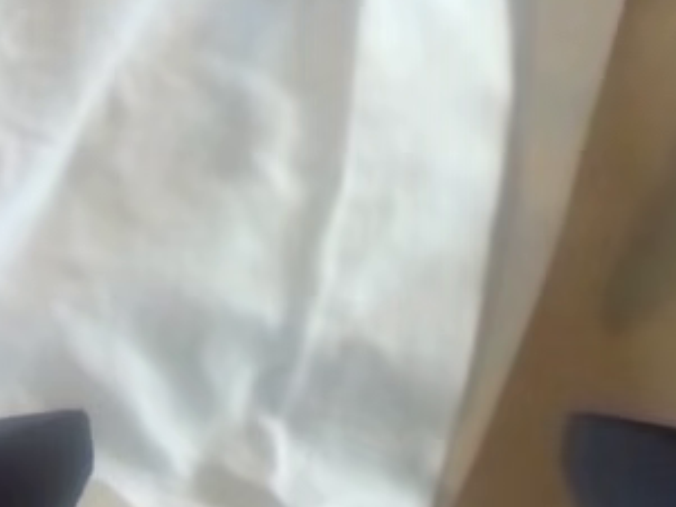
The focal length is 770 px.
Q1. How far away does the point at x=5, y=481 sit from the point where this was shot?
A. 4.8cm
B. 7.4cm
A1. B. 7.4cm

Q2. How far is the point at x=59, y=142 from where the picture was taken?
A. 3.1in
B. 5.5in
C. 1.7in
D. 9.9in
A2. B. 5.5in

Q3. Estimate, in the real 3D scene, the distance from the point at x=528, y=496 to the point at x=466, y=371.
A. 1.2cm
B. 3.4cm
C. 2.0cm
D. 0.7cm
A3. B. 3.4cm

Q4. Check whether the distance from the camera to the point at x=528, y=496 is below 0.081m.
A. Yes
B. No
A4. B. No

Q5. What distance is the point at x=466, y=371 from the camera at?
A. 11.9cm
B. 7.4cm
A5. A. 11.9cm

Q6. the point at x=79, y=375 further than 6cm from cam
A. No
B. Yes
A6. B. Yes

